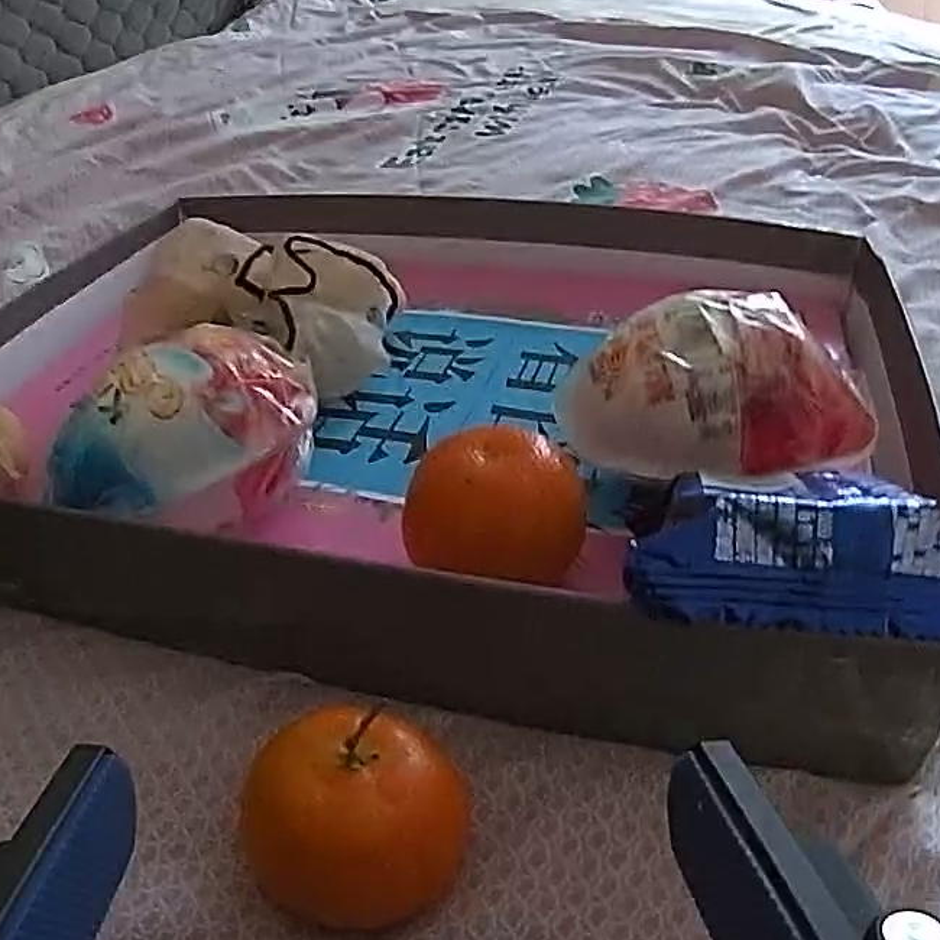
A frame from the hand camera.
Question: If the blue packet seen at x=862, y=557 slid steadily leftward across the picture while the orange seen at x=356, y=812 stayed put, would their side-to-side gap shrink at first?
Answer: yes

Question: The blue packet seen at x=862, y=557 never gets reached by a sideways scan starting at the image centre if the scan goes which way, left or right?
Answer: left

